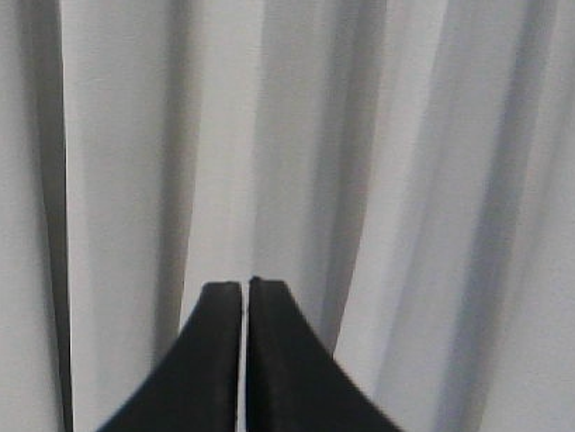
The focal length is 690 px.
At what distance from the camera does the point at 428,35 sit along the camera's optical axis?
42.6 cm

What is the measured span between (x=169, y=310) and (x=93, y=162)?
15.9cm

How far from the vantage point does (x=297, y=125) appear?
484 millimetres

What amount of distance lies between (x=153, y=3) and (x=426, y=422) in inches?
15.29

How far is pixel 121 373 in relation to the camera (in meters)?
0.59

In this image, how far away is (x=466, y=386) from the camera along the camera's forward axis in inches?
22.45

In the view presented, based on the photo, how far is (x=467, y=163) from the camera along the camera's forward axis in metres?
0.48

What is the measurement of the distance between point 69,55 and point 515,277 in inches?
13.84

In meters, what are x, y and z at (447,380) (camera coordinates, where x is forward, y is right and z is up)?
(0.566, 0.124, -0.128)

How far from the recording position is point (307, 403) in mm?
79

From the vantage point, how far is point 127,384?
0.60m

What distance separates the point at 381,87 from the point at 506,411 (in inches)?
9.89

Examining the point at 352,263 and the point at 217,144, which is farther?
the point at 352,263

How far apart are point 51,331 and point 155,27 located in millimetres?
296

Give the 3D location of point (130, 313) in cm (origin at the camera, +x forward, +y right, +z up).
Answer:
(57.0, -13.0, -8.0)

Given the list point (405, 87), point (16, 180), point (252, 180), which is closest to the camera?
point (405, 87)

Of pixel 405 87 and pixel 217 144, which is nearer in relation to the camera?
pixel 405 87

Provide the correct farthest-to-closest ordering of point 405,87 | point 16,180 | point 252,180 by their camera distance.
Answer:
point 16,180 > point 252,180 > point 405,87

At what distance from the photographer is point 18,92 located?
0.50 metres

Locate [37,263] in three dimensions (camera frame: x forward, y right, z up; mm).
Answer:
(574, -210, -40)

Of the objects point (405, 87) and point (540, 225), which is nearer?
point (405, 87)

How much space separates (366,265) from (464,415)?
0.572 ft

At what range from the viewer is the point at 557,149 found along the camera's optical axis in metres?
0.46
